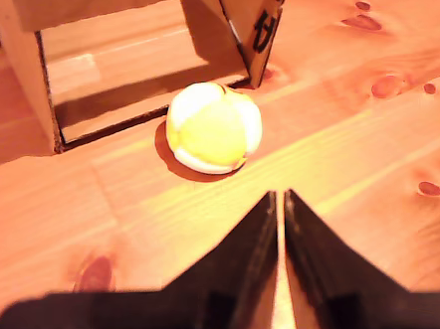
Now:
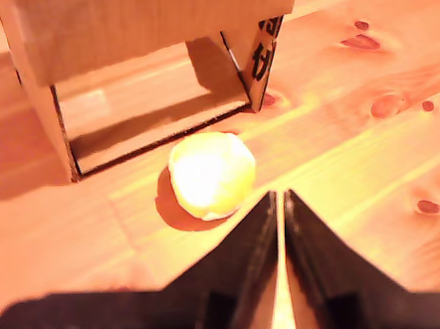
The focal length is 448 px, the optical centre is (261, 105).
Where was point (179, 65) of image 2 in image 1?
[176, 32]
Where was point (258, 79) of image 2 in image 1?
[259, 51]
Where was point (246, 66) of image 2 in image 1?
[247, 37]
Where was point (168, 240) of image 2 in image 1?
[155, 210]
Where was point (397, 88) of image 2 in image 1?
[398, 70]
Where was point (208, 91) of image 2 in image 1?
[205, 63]
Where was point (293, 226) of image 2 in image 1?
on the gripper
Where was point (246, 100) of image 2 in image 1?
[245, 75]
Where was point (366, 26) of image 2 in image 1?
[368, 7]
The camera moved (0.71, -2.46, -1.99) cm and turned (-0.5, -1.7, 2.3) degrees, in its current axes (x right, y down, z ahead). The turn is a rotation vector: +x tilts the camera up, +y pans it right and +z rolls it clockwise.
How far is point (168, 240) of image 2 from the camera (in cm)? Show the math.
Match in image 1: (155, 210)
Lens distortion: small
With the camera's turn undone = (155, 210) rotated by (0.5, 1.7, -2.3) degrees = (173, 209)
Shift in y = 209 - 240 = -31 px
Pixels from centre = 209 - 105 = 104 px
Depth = (focal length * move down - pixels from centre * move ahead) / shift = (448 * (-2.46) - 104 * (-1.99)) / (-31) = (-1102.08 - (-206.96)) / (-31) = -895.12 / (-31) = 28.9 cm
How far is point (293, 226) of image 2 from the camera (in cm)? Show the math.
Match in image 1: it moves with the camera, so can't triangulate
Depth by eye ≈ 10.4 cm
